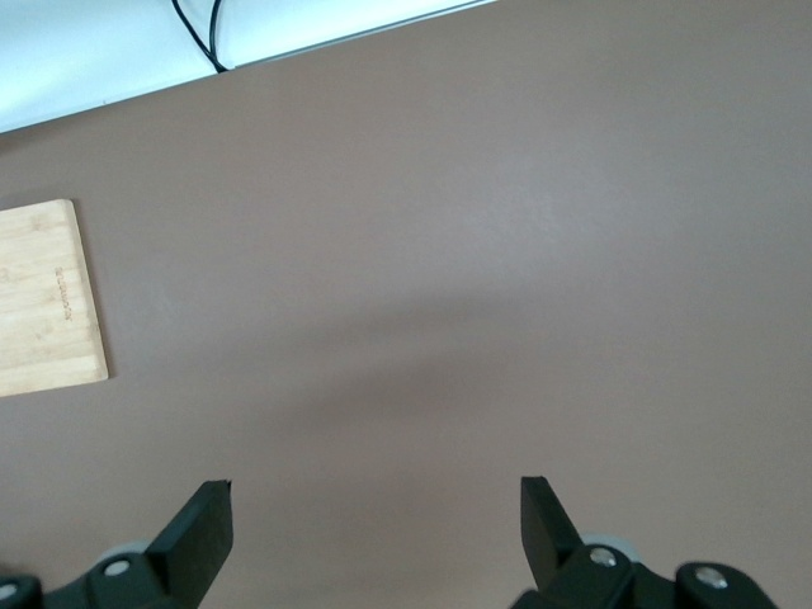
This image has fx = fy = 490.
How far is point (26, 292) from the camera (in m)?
0.633
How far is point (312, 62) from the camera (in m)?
0.581
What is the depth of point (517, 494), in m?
0.595
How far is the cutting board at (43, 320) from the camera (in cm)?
63.5
